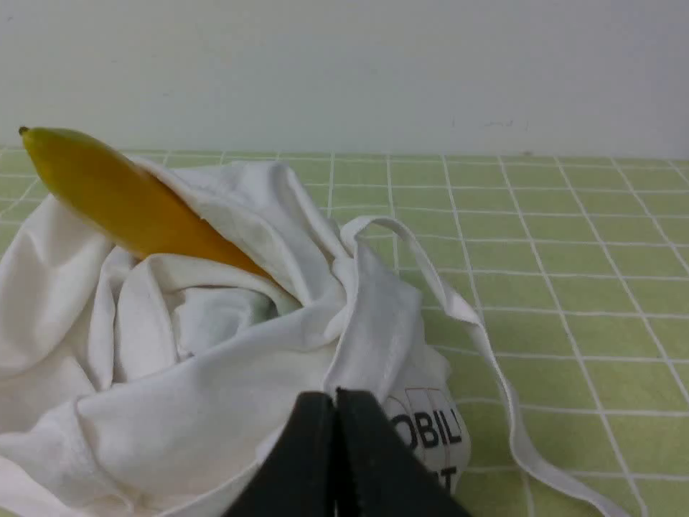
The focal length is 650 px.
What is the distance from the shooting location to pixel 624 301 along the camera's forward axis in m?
0.408

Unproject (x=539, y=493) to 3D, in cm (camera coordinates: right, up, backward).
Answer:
(3.2, -3.8, -10.9)

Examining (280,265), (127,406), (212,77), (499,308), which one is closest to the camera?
(127,406)

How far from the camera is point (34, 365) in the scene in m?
0.282

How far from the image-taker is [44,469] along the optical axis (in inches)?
8.62

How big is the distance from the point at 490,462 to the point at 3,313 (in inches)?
8.84

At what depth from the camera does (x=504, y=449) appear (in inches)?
11.93

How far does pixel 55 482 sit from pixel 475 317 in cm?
22.3

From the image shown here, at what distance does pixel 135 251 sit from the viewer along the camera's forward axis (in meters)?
0.303

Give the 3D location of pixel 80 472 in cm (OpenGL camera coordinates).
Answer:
(-9.1, -7.4, -22.0)

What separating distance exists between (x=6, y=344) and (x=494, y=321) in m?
0.257

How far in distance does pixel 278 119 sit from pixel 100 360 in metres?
0.309

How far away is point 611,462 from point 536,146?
506 millimetres

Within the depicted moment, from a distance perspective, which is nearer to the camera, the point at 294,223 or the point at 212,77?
the point at 294,223

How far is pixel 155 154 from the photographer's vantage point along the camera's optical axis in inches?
21.83

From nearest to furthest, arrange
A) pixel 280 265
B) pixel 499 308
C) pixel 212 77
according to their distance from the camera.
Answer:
pixel 280 265 → pixel 499 308 → pixel 212 77

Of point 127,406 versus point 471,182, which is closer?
point 127,406

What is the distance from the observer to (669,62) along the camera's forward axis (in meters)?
0.522

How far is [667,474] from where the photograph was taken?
95mm

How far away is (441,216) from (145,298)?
254mm

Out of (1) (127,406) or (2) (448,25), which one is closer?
(1) (127,406)

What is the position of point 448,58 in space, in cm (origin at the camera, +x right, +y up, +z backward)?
(8.1, 15.6, -51.8)

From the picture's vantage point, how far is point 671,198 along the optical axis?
0.530 metres
